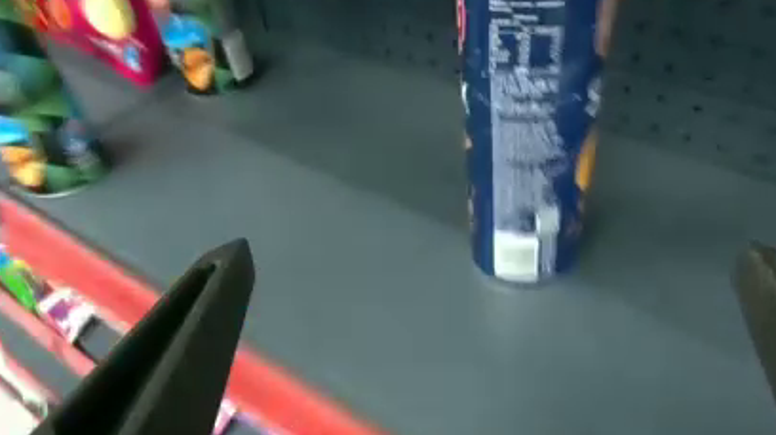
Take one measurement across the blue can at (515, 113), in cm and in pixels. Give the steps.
Real span ≈ 5.9 cm
Edges: (465, 113), (600, 113)
Apparent span = 600 - 465 = 135 px
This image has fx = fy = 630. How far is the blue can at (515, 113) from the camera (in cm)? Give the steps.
Distance from the camera = focal length · real span / apparent span = 630 · 5.9 / 135 = 27.5 cm
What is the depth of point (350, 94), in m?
0.532
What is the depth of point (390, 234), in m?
0.412
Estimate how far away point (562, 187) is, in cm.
29.3
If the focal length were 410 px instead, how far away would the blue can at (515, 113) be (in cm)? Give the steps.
Distance from the camera = focal length · real span / apparent span = 410 · 5.9 / 135 = 17.9 cm
